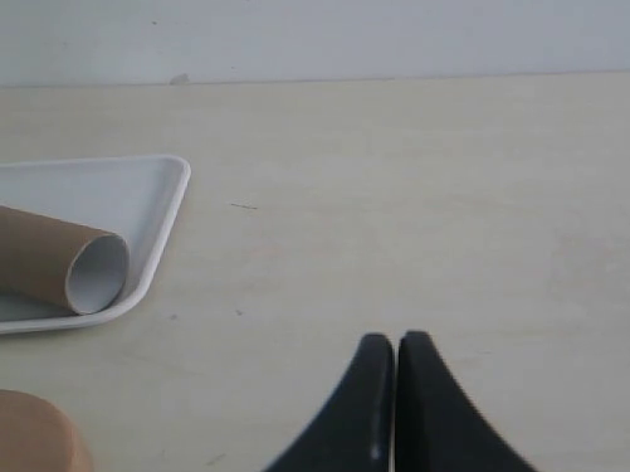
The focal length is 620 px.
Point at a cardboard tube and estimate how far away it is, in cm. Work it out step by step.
Location: (57, 262)
Opposite edges: (49, 301), (67, 222)
Size in the image = √((67 − 49)² + (301 − 222)²) = 81 px
True size ≈ 4.7 cm
Depth = focal length × true size ÷ size in the image = 620 × 4.7 ÷ 81 = 36.0 cm
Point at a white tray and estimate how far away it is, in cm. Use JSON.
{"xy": [130, 196], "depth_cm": 48.6}
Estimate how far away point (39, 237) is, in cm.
36.8
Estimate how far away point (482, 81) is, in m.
0.660
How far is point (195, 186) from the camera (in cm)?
50.1
